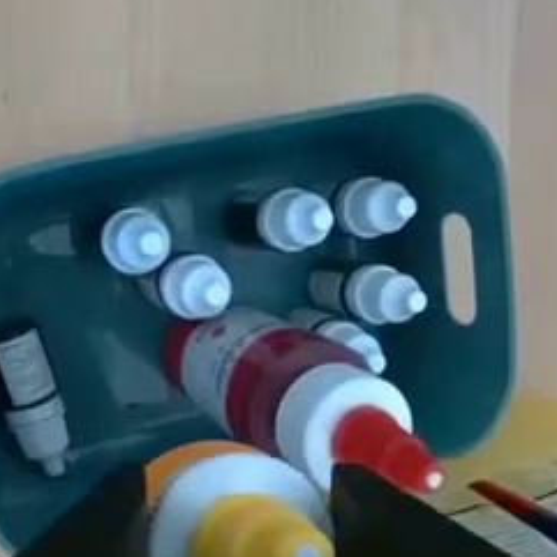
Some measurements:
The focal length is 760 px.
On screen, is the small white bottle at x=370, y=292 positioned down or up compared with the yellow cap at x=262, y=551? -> Up
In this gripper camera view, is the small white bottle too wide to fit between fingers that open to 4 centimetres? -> Nope
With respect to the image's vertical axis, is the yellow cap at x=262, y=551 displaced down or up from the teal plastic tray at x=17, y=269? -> Down
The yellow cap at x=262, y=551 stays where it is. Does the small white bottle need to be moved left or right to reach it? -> Left
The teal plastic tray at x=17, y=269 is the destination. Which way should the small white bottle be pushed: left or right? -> Left
